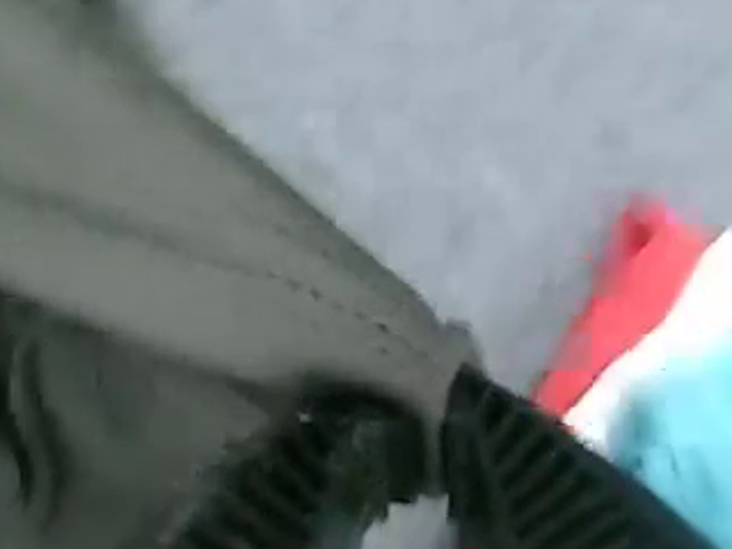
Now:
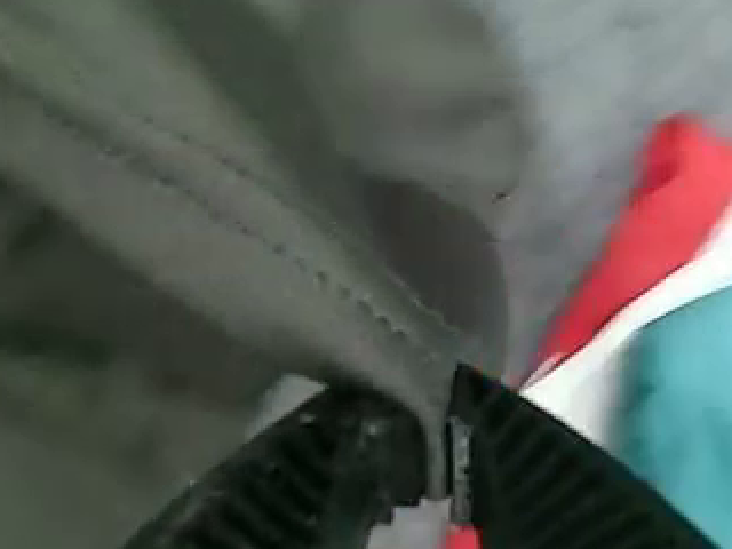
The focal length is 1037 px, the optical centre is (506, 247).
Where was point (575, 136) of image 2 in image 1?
[550, 218]
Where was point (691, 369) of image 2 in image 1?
[672, 424]
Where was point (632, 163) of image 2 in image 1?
[599, 245]
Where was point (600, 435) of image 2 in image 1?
hidden
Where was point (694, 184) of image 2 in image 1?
[662, 259]
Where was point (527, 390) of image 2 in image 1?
hidden
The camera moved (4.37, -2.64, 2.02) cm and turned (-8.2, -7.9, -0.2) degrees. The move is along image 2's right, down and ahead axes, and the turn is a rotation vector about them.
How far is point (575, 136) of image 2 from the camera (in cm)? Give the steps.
In image 1: (550, 218)
Lens distortion: small
With the camera's turn undone = (550, 218) rotated by (8.2, 7.9, 0.2) degrees = (697, 66)
Shift in x = 697 - 575 = 122 px
Pixels from centre = 697 - 506 = 191 px
Depth = (focal length × move right - pixels from centre × move ahead) / shift = (1037 × 4.37 - 191 × 2.02) / 122 = (4531.69 - 385.82) / 122 = 4145.87 / 122 = 34.0 cm
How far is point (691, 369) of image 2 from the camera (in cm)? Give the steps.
In image 1: (672, 424)
Lens distortion: small
With the camera's turn undone = (672, 424) rotated by (8.2, 7.9, 0.2) degrees = (819, 278)
Shift in x = 819 - 691 = 128 px
Pixels from centre = 819 - 506 = 313 px
Depth = (focal length × move right - pixels from centre × move ahead) / shift = (1037 × 4.37 - 313 × 2.02) / 128 = (4531.69 - 632.26) / 128 = 3899.43 / 128 = 30.5 cm
